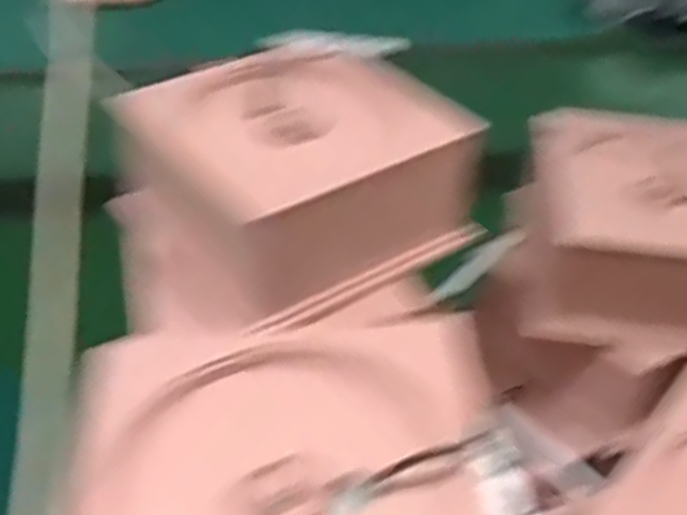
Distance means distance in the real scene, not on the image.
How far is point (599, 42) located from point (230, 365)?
2.366 ft

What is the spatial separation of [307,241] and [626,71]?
0.661 m

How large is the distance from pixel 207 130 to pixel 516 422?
211 millimetres

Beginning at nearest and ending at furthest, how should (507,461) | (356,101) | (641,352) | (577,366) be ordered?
(507,461), (356,101), (641,352), (577,366)

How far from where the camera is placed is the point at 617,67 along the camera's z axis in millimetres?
869

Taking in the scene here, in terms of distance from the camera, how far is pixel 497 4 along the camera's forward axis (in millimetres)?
926

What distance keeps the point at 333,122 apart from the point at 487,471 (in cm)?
17.1

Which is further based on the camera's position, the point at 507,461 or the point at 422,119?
the point at 422,119

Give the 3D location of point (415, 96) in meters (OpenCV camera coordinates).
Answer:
(0.030, -0.066, 0.349)

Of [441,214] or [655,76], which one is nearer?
[441,214]

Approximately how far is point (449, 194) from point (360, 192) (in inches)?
1.86

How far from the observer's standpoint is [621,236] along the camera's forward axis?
1.209ft

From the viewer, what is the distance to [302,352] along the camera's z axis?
247mm

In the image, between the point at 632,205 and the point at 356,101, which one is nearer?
the point at 356,101

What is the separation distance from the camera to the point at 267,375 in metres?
0.242

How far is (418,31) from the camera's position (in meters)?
0.999

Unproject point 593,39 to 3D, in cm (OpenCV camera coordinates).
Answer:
(24.8, -21.7, 85.5)

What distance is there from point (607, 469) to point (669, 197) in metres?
0.130

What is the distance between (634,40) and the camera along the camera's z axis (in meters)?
0.848

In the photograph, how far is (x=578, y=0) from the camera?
0.867 meters

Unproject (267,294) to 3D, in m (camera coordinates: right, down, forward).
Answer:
(-0.028, 0.013, 0.311)

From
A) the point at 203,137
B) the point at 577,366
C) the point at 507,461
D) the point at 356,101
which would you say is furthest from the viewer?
the point at 577,366

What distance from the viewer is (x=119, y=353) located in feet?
0.805
